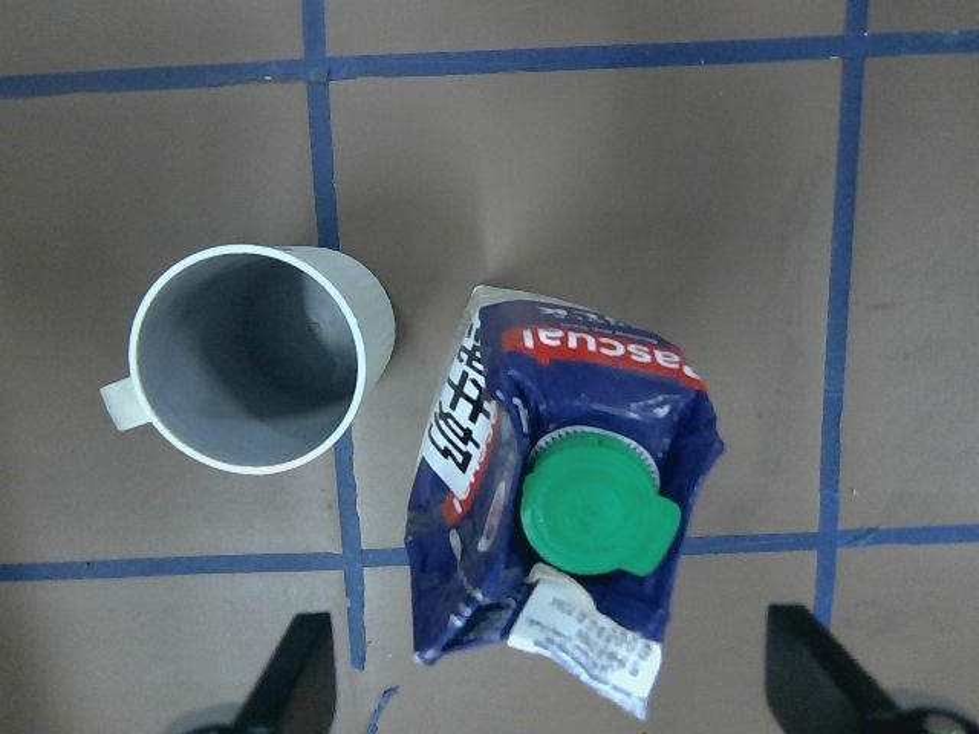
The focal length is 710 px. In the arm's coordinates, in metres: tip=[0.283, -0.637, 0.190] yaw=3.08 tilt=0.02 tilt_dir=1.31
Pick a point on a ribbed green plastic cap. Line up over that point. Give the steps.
Ribbed green plastic cap: at (592, 511)
Where the gripper would land: (544, 623)
Gap right in the picture ≈ 0.011 m
Gap up in the picture ≈ 0.026 m
Picture right, in the arm's axes = (cos(yaw), sin(yaw)) = (cos(3.08), sin(3.08)) = (-0.998, 0.062)
Picture up, in the arm's axes = (-sin(yaw), cos(yaw)) = (-0.062, -0.998)
Move = gap right · picture right + gap up · picture up = 0.011 · (-0.998, 0.062) + 0.026 · (-0.062, -0.998) = (-0.013, -0.025) m
Goal = tip + move = (0.283, -0.637) + (-0.013, -0.025) = (0.270, -0.662) m
Length of the move = √((-0.013)² + (-0.025)²) = 0.028 m
Lined up before moving (within 0.02 m)? 0.028 ≥ 0.02, so no
